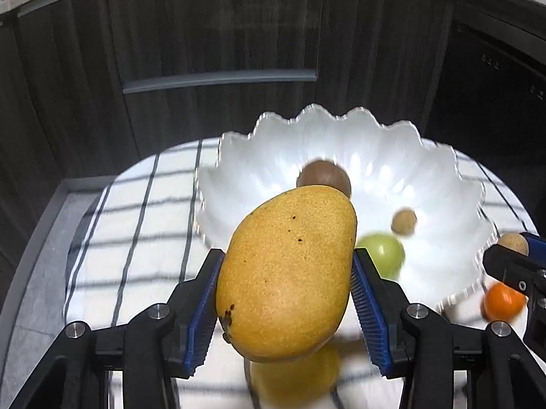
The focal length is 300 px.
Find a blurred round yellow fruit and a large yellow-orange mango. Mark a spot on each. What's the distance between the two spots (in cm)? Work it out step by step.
Blurred round yellow fruit: pixel (296, 380), depth ≈ 15.0 cm
Large yellow-orange mango: pixel (286, 277), depth ≈ 9.0 cm
Gap across the image ≈ 9.1 cm
Depth gap = 15.0 − 9.0 = 6.0 cm
Total distance = √(gap across the image² + depth gap²) = √(9.1² + 6.0²) = 10.9 cm
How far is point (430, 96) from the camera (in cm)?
88.2
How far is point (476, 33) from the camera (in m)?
0.602
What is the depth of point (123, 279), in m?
0.244
